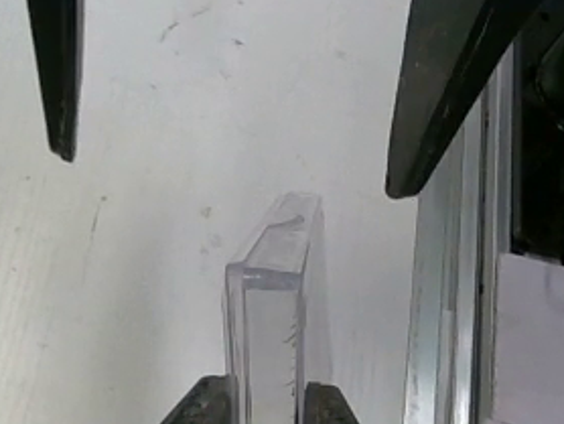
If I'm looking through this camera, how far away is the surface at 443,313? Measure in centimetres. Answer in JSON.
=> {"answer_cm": 39.3}
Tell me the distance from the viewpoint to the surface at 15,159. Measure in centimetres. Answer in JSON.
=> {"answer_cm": 37.6}
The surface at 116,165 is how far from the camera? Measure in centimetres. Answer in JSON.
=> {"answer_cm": 38.7}
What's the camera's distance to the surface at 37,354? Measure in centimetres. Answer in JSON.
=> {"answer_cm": 33.9}
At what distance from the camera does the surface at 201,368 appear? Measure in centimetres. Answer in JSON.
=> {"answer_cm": 35.3}
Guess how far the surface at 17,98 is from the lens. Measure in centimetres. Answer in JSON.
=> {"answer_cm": 39.0}
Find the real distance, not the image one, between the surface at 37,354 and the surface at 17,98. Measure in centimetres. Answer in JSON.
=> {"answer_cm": 12.7}
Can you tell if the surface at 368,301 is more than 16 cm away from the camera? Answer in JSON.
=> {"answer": true}
